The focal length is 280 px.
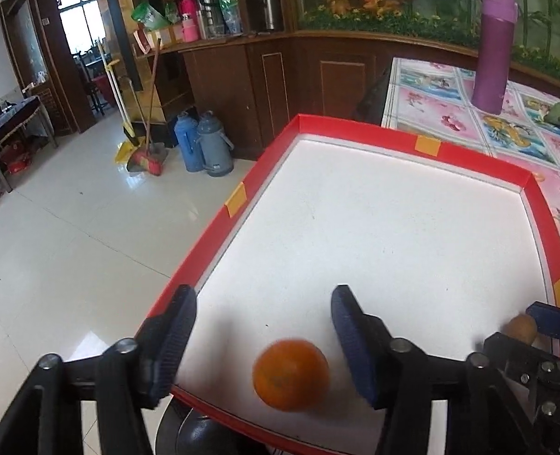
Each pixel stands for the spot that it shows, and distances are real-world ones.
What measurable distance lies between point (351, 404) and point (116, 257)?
4.655 feet

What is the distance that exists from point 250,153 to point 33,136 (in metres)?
3.335

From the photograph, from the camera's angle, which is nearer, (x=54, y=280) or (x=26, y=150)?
(x=54, y=280)

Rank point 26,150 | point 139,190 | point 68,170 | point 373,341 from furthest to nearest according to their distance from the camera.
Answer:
point 26,150 > point 68,170 > point 139,190 > point 373,341

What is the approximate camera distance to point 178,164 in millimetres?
1795

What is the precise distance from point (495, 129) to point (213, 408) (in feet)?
1.594

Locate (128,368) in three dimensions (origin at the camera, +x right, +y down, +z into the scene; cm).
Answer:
(-4.2, 4.1, 6.5)

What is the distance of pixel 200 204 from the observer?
1468mm

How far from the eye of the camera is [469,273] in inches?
6.50

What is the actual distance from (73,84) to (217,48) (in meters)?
2.536

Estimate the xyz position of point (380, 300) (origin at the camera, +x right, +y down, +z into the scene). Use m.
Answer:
(0.060, 0.044, 0.159)

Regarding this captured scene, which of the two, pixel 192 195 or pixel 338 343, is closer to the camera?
pixel 338 343

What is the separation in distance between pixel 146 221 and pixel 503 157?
1.530m

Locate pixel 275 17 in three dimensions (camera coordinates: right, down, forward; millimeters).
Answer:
(-6, -1110, 1210)

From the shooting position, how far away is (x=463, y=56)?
0.905 metres

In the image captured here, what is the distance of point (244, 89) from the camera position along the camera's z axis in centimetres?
135.3

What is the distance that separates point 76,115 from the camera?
257.2 cm

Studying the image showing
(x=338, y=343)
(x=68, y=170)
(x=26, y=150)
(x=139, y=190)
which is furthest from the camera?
(x=26, y=150)

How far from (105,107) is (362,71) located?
3.446 m

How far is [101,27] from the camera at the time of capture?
141.4cm

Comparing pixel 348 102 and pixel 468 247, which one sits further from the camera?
pixel 348 102

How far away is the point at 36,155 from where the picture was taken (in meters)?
2.545

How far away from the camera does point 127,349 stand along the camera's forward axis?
2.80 inches
